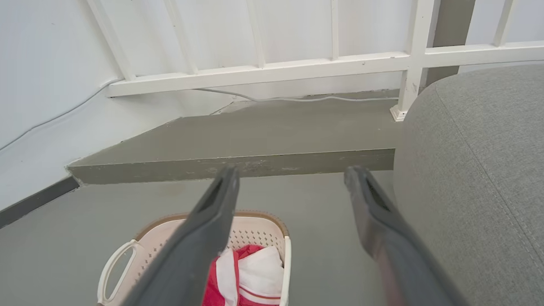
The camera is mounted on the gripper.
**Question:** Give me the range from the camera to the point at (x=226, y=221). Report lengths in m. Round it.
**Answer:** 0.09 m

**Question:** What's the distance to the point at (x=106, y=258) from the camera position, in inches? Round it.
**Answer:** 26 in

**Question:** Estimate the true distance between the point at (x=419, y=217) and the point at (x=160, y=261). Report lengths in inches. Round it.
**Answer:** 15 in

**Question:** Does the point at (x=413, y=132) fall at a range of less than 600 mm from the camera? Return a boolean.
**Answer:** true

